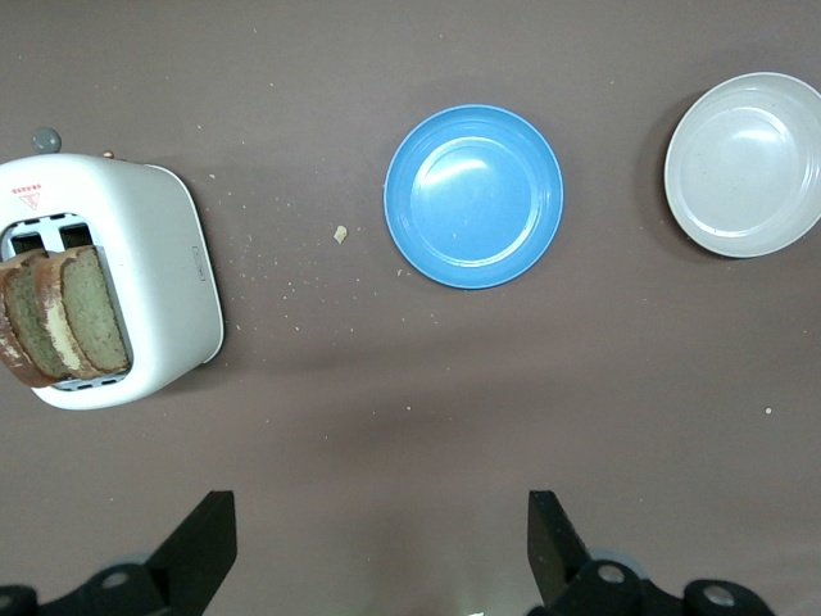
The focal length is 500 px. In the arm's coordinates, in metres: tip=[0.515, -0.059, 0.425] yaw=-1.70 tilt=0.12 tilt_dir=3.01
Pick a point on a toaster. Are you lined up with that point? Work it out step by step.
Toaster: at (64, 202)
Where the gripper would land: (406, 290)
Offset right in the picture ≈ -0.278 m
Offset up in the picture ≈ 0.107 m
Picture right, in the arm's axes = (cos(yaw), sin(yaw)) = (cos(-1.70), sin(-1.70)) = (-0.129, -0.992)
Picture up, in the arm's axes = (-sin(yaw), cos(yaw)) = (0.992, -0.129)
Move = offset right × picture right + offset up × picture up = -0.278 × (-0.129, -0.992) + 0.107 × (0.992, -0.129) = (0.142, 0.262) m
New position = tip + move = (0.515, -0.059) + (0.142, 0.262) = (0.657, 0.203) m
Distance to move = √(0.142² + 0.262²) = 0.298 m
Lined up (within 0.02 m)? 0.298 ≥ 0.02, so no
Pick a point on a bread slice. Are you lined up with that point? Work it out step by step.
Bread slice: at (69, 281)
Where the gripper would land: (406, 290)
Offset right in the picture ≈ -0.256 m
Offset up in the picture ≈ 0.045 m
Picture right, in the arm's axes = (cos(yaw), sin(yaw)) = (cos(-1.70), sin(-1.70)) = (-0.129, -0.992)
Picture up, in the arm's axes = (-sin(yaw), cos(yaw)) = (0.992, -0.129)
Move = offset right × picture right + offset up × picture up = -0.256 × (-0.129, -0.992) + 0.045 × (0.992, -0.129) = (0.078, 0.248) m
New position = tip + move = (0.515, -0.059) + (0.078, 0.248) = (0.593, 0.189) m
Distance to move = √(0.078² + 0.248²) = 0.260 m
Lined up (within 0.02 m)? 0.260 ≥ 0.02, so no
